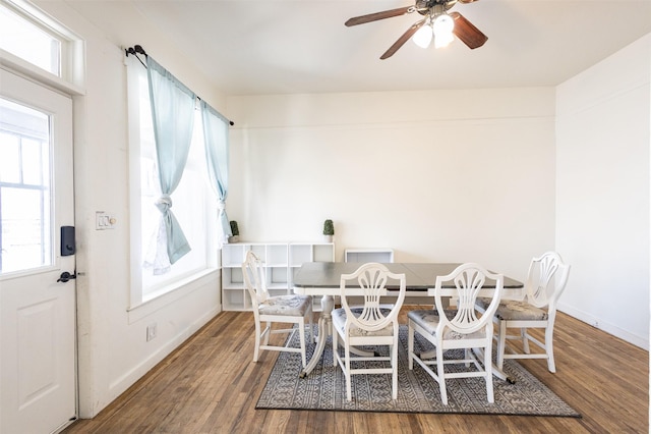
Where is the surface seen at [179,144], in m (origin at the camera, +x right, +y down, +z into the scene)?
(-1.42, -0.71, 2.67)

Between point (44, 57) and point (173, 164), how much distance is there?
1.07m

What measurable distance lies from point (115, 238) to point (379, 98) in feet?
11.5

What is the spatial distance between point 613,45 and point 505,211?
2032mm

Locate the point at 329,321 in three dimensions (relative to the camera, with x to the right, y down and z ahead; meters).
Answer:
(0.03, 0.90, 2.37)

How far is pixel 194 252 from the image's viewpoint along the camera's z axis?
3.41m

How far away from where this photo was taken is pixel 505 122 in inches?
152

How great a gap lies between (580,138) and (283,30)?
3751mm

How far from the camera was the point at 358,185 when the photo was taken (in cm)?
397

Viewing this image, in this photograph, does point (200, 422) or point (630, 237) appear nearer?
point (200, 422)

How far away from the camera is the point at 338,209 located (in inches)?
157

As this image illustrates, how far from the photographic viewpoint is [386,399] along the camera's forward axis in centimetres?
193

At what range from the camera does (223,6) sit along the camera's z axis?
88.2 inches

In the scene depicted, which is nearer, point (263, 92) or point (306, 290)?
point (306, 290)

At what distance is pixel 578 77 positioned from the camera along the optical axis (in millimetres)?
3438

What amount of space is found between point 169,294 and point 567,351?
12.5ft

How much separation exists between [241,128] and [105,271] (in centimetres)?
271

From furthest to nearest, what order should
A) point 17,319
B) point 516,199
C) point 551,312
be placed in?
point 516,199 > point 551,312 > point 17,319

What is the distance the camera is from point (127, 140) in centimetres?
213

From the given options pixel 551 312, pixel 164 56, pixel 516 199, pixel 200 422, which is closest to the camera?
pixel 200 422

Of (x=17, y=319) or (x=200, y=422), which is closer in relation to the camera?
(x=17, y=319)

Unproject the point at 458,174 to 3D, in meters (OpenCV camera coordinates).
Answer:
(1.88, -0.60, 3.90)

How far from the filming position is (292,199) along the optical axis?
402cm
